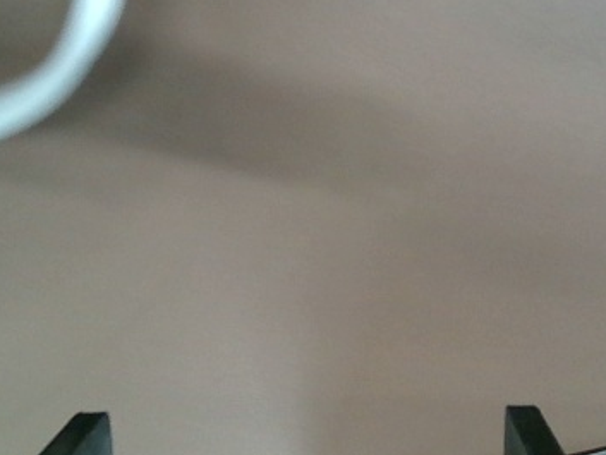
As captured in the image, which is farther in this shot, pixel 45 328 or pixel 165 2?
pixel 45 328

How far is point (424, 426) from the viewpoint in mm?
373

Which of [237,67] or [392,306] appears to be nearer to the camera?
[237,67]

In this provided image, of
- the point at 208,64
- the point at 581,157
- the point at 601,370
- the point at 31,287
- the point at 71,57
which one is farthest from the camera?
the point at 601,370

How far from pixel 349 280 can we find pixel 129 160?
112 mm

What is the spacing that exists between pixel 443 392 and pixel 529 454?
0.237 m

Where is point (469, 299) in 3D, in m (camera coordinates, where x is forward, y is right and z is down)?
(0.318, 0.080, 0.034)

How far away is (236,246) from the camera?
30.0 cm

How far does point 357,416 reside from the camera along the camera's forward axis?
1.205ft

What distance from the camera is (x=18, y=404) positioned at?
0.360 meters

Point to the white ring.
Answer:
(55, 30)

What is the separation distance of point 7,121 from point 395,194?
15.3 cm

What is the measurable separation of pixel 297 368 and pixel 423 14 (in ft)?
0.623

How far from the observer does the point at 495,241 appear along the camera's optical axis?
0.298 meters

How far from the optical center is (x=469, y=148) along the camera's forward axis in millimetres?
270

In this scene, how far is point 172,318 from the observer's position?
325 millimetres

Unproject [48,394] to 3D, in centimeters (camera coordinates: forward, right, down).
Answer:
(35.5, -12.8, 8.4)

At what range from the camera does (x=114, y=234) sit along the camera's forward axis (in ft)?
0.973
